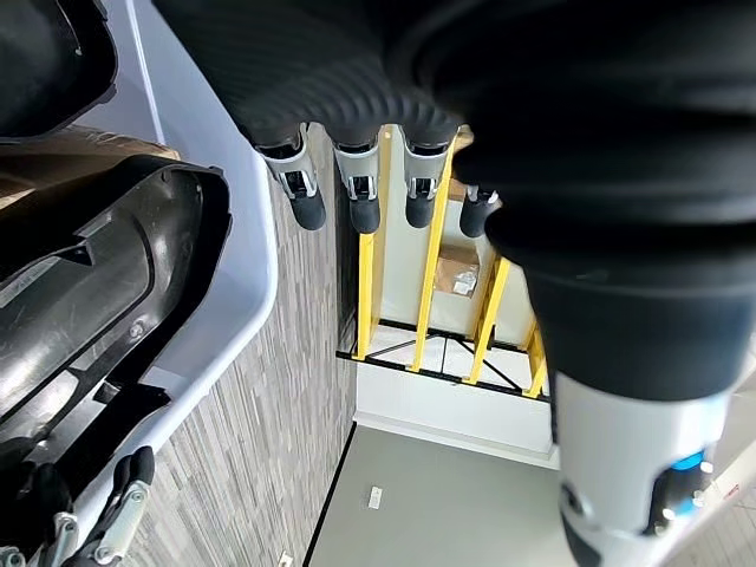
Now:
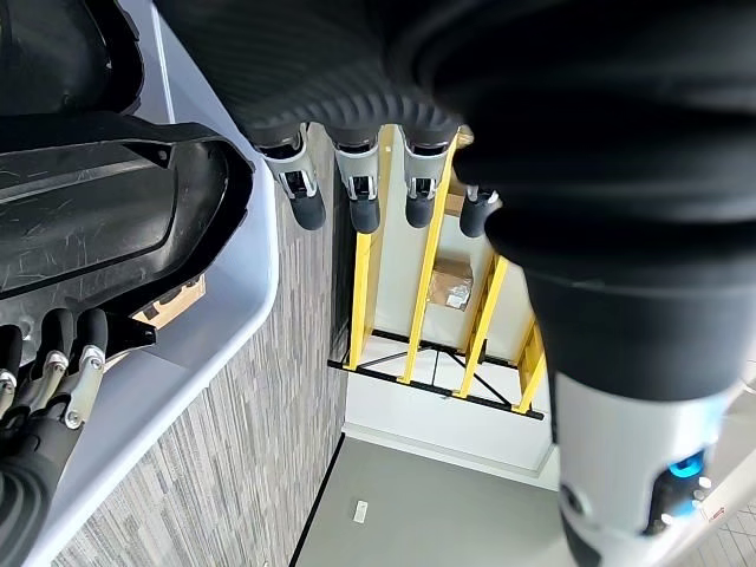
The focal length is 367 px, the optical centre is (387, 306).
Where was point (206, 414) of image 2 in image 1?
[216, 409]
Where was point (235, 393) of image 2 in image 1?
[245, 388]
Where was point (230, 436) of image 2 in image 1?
[243, 430]
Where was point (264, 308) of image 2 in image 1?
[264, 307]
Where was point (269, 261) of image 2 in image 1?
[266, 261]
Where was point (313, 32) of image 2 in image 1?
on the gripper
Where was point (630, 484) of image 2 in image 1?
on the gripper
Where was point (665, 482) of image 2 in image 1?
on the gripper
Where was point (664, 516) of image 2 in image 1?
on the gripper
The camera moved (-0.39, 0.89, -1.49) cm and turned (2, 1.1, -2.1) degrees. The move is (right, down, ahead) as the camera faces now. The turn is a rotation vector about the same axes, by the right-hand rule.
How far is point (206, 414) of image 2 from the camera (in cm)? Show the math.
Same point in image 1: (216, 409)
Lens distortion: small
With the camera's turn undone = (216, 409) rotated by (-2, -1.1, 2.1) degrees = (202, 417)
Shift in x = 202 − 206 = -4 px, too small to triangulate
Depth by eye ≈ 107.8 cm
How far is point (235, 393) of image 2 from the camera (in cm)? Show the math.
Same point in image 1: (245, 388)
Lens distortion: small
With the camera's turn undone = (245, 388) rotated by (-2, -1.1, 2.1) degrees = (232, 397)
Shift in y = 397 − 393 = 4 px, too small to triangulate
Depth by eye ≈ 120.2 cm
